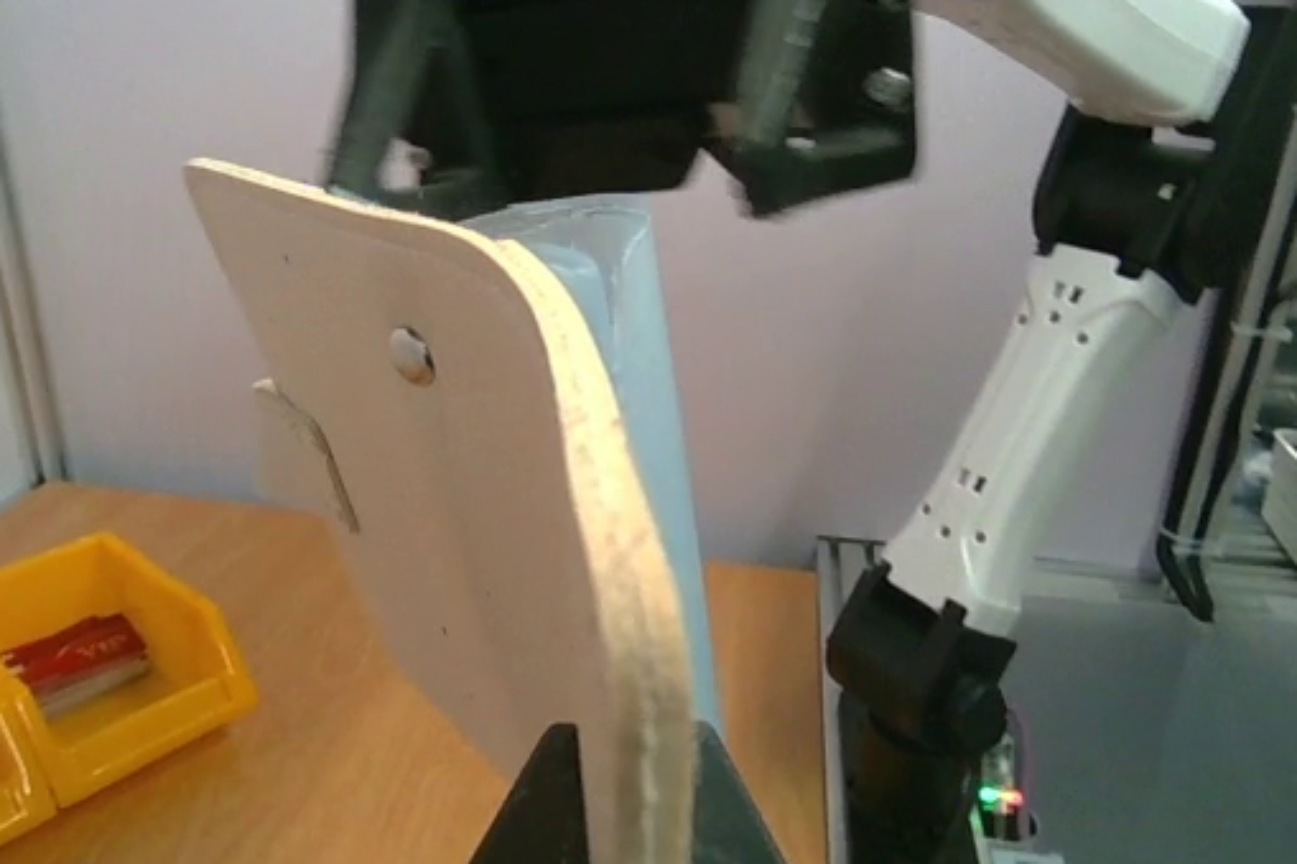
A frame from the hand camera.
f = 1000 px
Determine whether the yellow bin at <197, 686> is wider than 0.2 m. no
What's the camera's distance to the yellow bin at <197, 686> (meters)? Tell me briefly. 0.595 m or so.
